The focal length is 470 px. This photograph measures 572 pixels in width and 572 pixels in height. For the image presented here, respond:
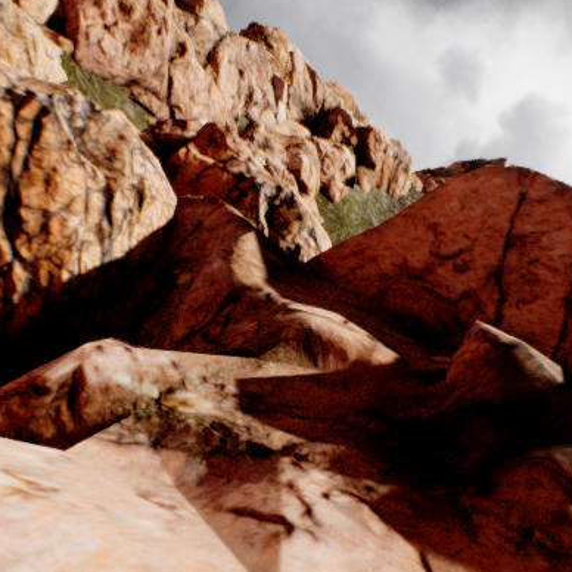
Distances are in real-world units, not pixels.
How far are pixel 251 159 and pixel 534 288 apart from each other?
17935 millimetres

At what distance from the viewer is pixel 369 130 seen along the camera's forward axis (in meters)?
56.1

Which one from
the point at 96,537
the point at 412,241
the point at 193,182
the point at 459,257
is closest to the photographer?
the point at 96,537

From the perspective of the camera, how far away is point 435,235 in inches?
950

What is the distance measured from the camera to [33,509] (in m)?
4.61

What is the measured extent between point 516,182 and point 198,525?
23.3m

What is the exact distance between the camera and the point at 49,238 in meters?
18.1

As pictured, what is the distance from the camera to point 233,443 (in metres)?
8.99

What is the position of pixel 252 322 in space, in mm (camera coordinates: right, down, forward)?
(-1017, 1201, 14769)

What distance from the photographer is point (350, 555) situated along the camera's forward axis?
5.94 meters

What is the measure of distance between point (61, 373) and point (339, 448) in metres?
5.99

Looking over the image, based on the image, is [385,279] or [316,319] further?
[385,279]

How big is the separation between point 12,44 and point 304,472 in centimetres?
2567

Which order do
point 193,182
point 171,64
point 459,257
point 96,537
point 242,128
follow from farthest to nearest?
point 242,128, point 171,64, point 193,182, point 459,257, point 96,537

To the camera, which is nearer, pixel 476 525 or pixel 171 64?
pixel 476 525

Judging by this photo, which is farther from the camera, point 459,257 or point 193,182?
point 193,182

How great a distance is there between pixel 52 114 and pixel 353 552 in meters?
18.9

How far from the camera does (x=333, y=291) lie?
21.0 meters

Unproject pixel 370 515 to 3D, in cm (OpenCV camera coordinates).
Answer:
(140, 379, 731)

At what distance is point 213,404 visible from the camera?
1040 centimetres

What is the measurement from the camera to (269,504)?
689cm

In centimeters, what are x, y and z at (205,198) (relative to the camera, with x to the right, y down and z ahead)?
(-416, -441, 2567)

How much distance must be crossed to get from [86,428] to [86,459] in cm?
145
